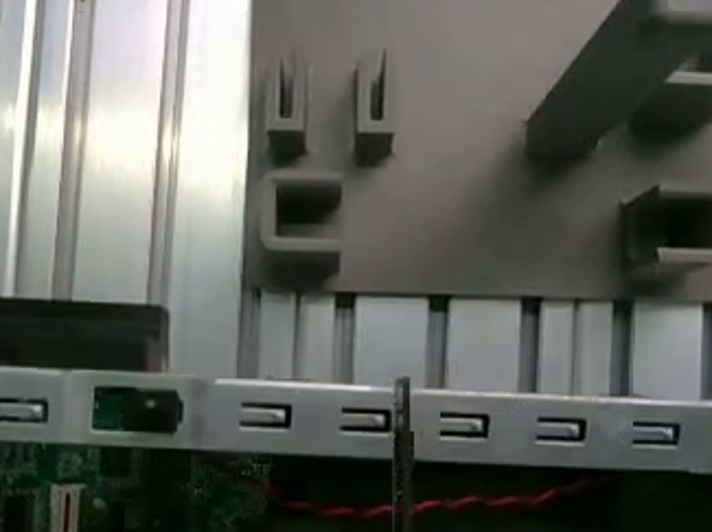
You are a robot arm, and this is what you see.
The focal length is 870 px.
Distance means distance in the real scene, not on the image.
1. Length of the straight line joining pixel (430, 266) and pixel (121, 366)?
about 7.1 in
2. Report the point-to-point distance between pixel (305, 417) and pixel (283, 449).
about 0.3 in
3. i need the depth for pixel (305, 417)
about 7.5 in
4. Next, the distance between pixel (437, 274) and pixel (217, 187).
about 3.9 in
5. If I'm looking through this camera, how far away is pixel (217, 187)?
about 14.6 in
6. Give me the depth of pixel (145, 362).
about 8.4 in
7. Does the gap between the lens and pixel (430, 266) exceed 31 in? True or false?
false
